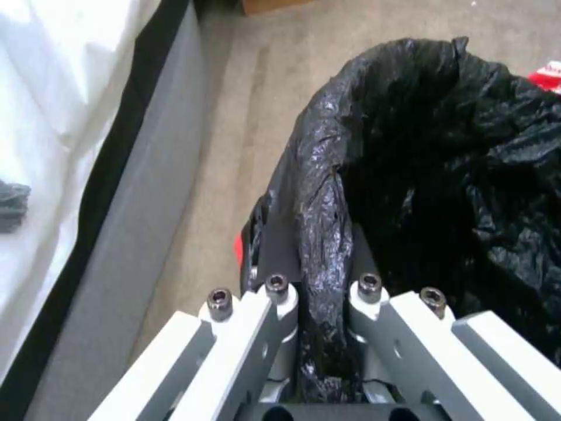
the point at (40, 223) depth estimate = 303 mm
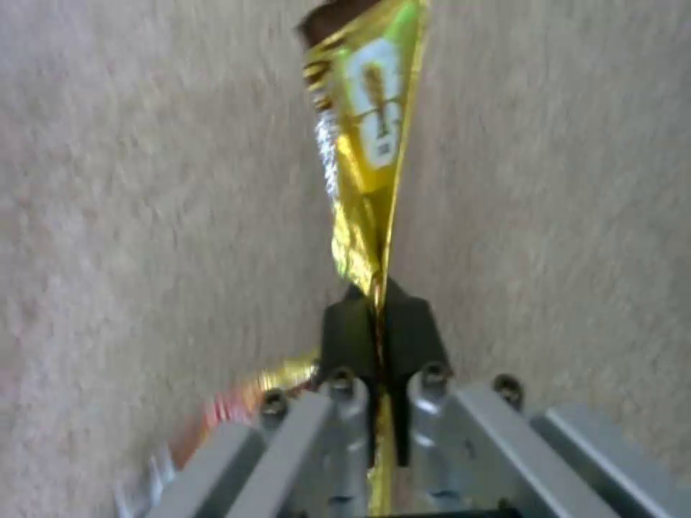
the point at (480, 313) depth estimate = 139 mm
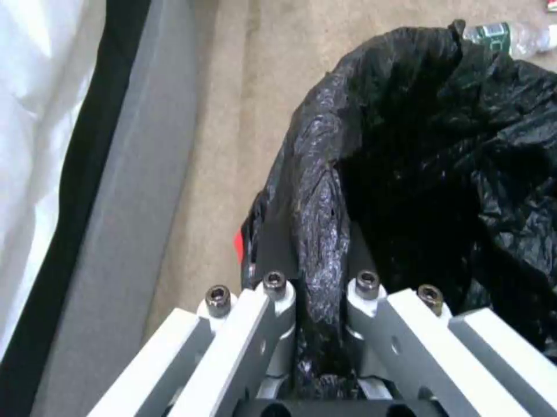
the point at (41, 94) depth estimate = 305 mm
